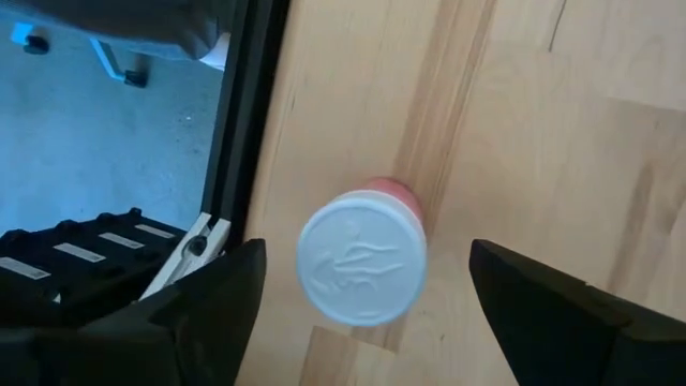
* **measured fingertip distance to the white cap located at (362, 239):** 13 mm
